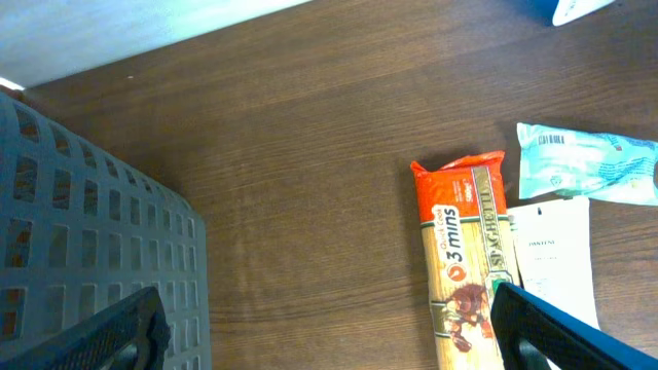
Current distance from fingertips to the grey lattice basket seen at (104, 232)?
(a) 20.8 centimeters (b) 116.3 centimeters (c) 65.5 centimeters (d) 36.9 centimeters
a
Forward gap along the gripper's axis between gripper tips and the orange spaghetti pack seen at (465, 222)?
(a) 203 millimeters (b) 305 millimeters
a
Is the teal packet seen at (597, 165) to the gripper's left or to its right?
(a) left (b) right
b
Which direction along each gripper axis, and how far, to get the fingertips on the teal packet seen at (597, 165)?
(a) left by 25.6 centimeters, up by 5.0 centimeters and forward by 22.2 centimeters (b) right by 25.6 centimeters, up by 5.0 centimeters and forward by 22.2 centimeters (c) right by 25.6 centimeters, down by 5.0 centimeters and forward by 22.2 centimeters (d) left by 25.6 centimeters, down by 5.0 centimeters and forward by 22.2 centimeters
c
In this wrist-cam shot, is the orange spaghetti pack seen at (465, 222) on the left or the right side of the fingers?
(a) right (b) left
a
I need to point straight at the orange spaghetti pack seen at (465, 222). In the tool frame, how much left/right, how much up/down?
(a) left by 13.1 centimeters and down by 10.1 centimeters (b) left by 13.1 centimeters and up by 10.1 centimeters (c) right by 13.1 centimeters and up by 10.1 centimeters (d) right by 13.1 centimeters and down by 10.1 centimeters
d
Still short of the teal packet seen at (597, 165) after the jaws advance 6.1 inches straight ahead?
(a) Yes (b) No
a
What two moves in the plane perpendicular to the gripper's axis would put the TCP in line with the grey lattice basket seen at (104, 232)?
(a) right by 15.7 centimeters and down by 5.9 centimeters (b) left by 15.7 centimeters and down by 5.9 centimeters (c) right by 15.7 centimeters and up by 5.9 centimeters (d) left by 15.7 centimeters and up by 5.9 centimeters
b
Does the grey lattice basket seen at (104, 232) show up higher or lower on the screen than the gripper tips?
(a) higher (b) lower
a
